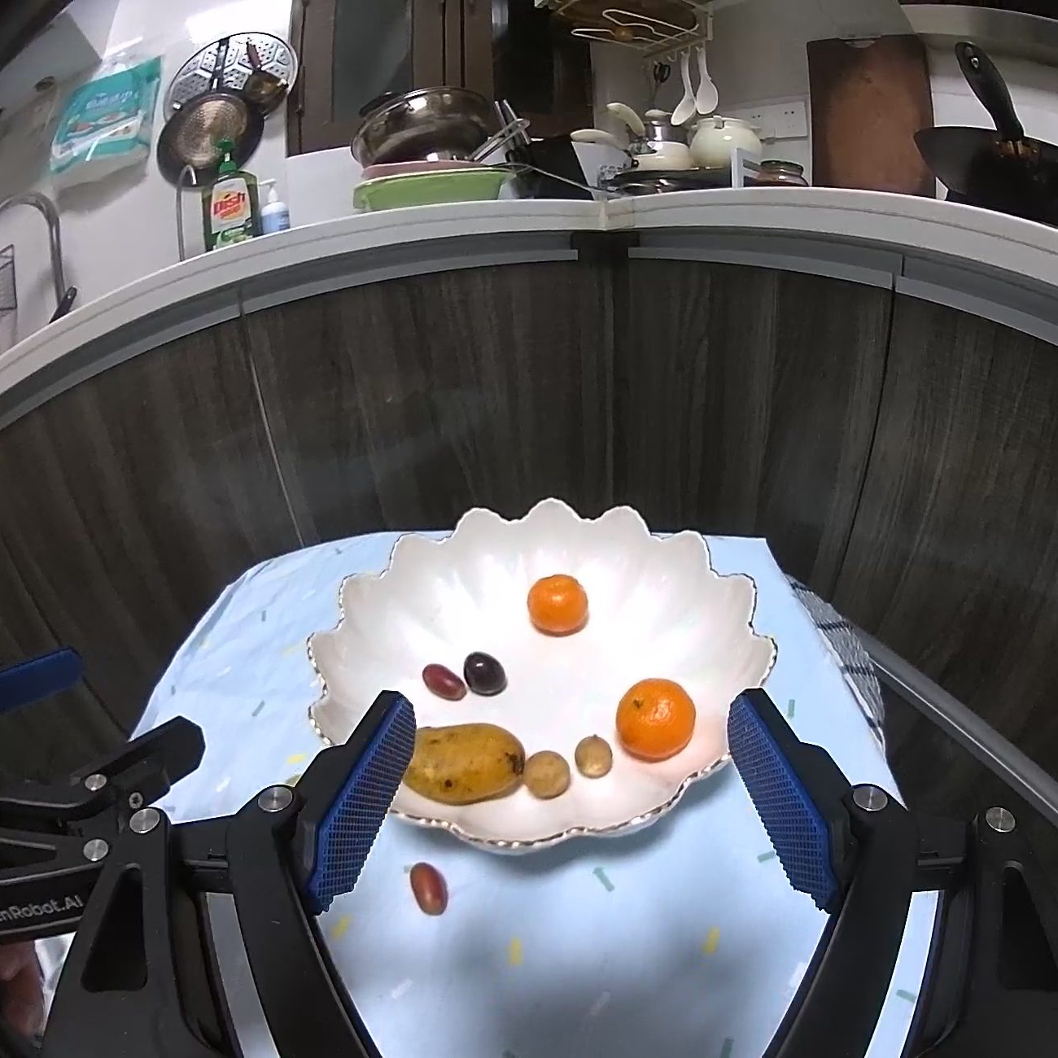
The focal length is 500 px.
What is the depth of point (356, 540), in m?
0.499
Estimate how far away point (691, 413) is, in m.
0.540
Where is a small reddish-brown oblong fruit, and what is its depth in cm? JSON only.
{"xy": [425, 880], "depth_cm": 21.1}
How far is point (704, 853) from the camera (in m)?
0.229
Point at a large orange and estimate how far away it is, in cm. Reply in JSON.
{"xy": [655, 714], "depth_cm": 26.1}
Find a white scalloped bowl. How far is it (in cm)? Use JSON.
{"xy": [452, 596], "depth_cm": 38.7}
